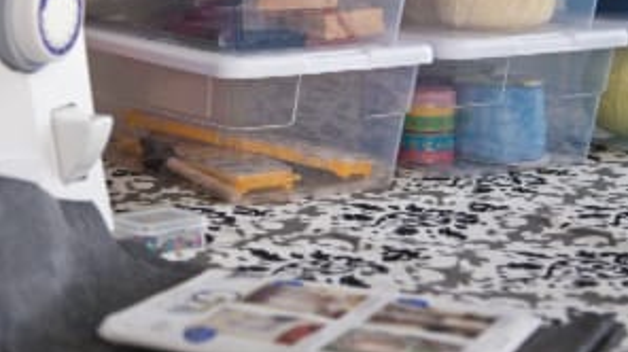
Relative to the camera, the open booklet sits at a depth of 4.5 feet.
